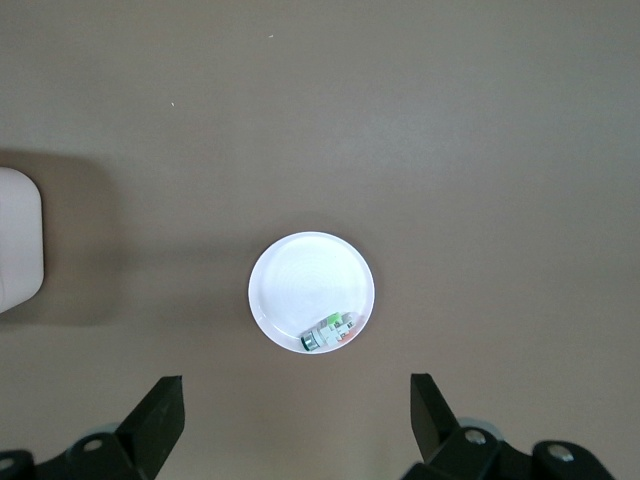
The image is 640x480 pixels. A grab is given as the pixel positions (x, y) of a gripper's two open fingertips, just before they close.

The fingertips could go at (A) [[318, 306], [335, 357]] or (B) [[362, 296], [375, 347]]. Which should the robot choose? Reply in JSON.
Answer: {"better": "A", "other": "slips"}

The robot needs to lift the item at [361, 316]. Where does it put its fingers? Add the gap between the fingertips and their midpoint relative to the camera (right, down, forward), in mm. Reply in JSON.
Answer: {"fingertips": [[316, 308], [320, 360]], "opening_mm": 84, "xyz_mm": [-6, 141, 585]}

